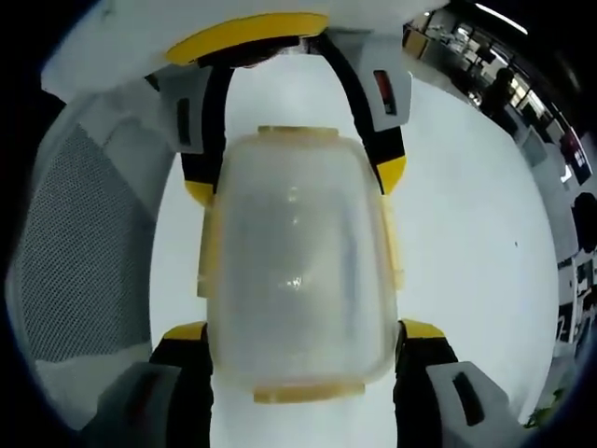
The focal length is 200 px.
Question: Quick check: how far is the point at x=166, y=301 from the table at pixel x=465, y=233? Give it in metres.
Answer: Roughly 0.37 m.

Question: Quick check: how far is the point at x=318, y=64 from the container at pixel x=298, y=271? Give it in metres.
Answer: Roughly 0.43 m.

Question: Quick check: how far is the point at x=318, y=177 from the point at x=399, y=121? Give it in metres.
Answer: Roughly 0.10 m.

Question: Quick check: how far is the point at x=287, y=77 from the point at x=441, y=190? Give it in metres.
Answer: Roughly 0.32 m.

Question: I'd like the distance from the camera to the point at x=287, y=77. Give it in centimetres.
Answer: Roughly 28 cm.

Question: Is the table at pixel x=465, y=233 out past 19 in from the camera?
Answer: No.

